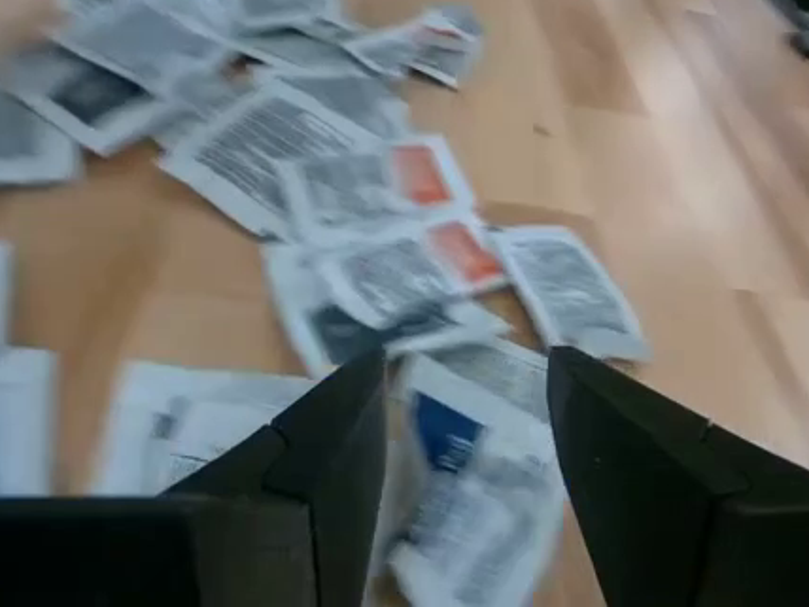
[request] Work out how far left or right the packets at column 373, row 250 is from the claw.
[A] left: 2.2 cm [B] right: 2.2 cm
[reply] [A]
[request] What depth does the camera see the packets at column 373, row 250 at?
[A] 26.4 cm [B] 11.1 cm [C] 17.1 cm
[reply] [C]
